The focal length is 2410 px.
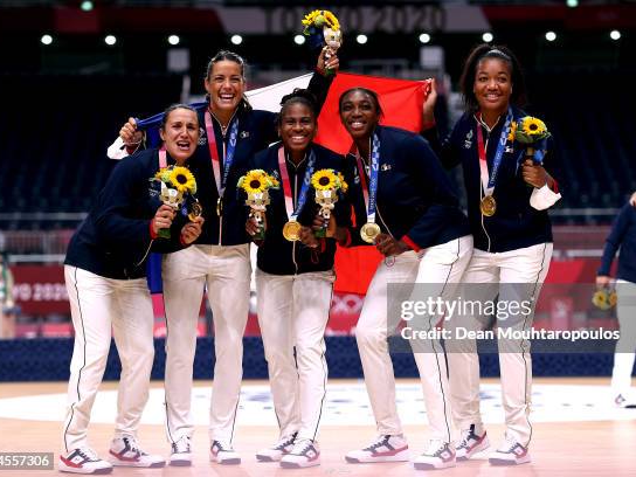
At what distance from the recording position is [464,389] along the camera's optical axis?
12.9m

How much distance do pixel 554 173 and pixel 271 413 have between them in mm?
5376

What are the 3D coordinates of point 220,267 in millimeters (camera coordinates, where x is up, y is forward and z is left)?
(-153, 12821, 520)

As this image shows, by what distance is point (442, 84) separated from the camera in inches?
1749

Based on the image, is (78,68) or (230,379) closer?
(230,379)

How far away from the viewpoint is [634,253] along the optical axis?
745 inches

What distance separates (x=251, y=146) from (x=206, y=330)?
1075cm

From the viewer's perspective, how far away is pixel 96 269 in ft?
40.1

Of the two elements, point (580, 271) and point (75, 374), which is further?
point (580, 271)

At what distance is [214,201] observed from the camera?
12.9 meters

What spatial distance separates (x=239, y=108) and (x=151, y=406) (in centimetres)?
631

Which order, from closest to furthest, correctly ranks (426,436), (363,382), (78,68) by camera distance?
1. (426,436)
2. (363,382)
3. (78,68)

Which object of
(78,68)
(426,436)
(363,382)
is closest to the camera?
(426,436)

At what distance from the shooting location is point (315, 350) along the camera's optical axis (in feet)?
41.4

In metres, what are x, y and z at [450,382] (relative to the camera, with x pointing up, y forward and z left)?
(-0.78, 12.96, -0.71)

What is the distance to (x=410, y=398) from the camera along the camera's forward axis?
66.4 ft

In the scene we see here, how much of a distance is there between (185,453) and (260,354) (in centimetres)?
1196

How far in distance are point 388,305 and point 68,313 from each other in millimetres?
13599

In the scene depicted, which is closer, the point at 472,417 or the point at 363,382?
the point at 472,417

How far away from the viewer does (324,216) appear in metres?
12.3

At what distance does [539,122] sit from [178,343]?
232cm

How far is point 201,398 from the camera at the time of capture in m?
20.6

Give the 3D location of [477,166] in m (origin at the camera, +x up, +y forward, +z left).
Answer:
(0.38, 12.63, -0.84)
